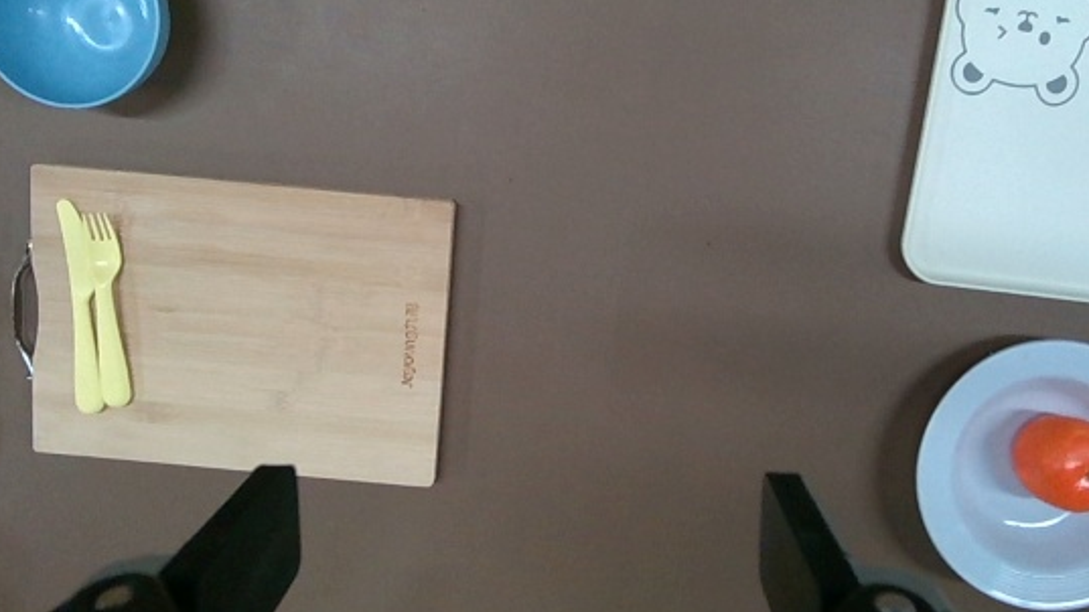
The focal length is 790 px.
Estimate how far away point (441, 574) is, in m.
0.669
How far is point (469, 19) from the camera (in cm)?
60.6
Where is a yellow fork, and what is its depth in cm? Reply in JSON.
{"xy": [102, 242], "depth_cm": 60.8}
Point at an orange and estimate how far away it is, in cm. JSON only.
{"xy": [1067, 459], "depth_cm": 61.7}
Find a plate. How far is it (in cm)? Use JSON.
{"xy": [1031, 554], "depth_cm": 67.0}
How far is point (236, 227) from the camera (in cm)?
61.2
